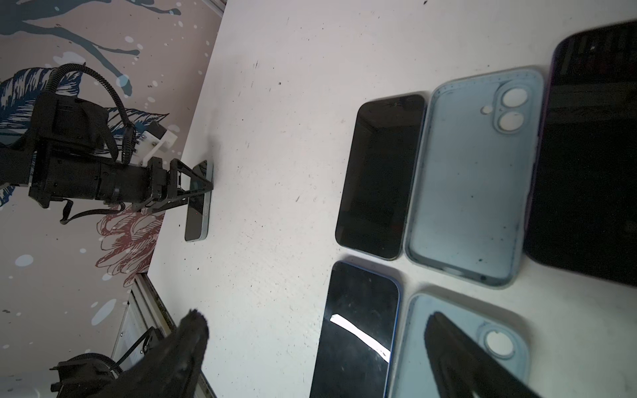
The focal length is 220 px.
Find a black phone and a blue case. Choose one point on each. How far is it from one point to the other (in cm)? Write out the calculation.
Black phone: pixel (582, 216), depth ≈ 13.5 cm
Blue case: pixel (465, 228), depth ≈ 17.3 cm
Difference across the image ≈ 4.7 cm
Depth difference = 17.3 - 13.5 = 3.8 cm
Total distance = sqrt(difference across the image^2 + depth difference^2) = sqrt(4.7^2 + 3.8^2) = 6.0 cm
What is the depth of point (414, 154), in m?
0.200
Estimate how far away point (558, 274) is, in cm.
14.1
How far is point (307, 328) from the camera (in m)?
0.246
